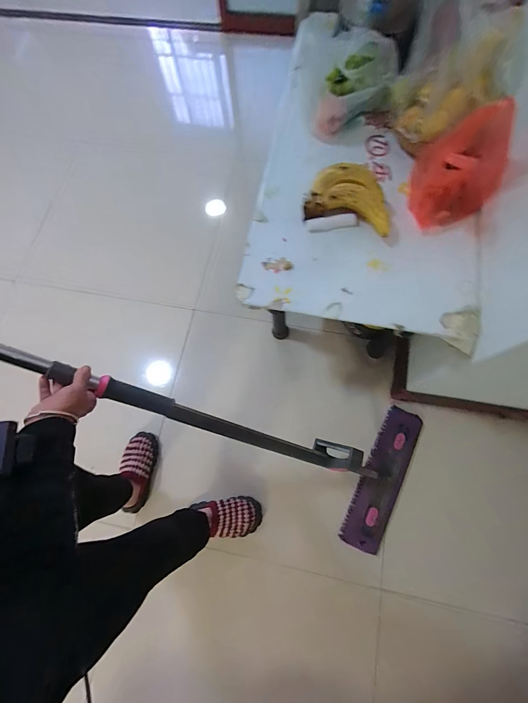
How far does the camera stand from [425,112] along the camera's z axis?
0.681m

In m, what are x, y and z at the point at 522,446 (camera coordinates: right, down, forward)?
(0.809, 0.298, 0.924)

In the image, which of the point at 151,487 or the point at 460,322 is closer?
the point at 460,322

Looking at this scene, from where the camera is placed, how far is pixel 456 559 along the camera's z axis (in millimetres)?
882

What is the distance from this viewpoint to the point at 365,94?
775 millimetres

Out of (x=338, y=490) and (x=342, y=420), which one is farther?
(x=342, y=420)

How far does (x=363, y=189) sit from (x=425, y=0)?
1.499 feet

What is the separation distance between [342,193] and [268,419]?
0.822 m

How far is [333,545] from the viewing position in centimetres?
92.0

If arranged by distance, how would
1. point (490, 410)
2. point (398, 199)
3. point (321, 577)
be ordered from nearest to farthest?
point (398, 199)
point (321, 577)
point (490, 410)

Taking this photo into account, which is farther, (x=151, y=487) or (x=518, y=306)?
(x=151, y=487)

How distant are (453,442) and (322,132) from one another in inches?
41.85

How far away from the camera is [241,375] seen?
1195 millimetres

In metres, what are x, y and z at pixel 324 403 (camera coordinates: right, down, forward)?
(0.232, 0.199, 1.142)

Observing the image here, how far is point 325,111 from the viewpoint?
30.80 inches

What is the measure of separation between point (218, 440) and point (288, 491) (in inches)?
11.81

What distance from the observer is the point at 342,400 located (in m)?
1.121

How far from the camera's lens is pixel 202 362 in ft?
3.899

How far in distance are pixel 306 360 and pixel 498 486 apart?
0.726m

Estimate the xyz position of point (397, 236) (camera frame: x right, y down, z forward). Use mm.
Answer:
(328, -283, 728)

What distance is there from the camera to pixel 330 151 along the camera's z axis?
79.2cm

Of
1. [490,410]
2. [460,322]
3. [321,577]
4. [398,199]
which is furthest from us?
[490,410]

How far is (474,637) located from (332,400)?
0.964m
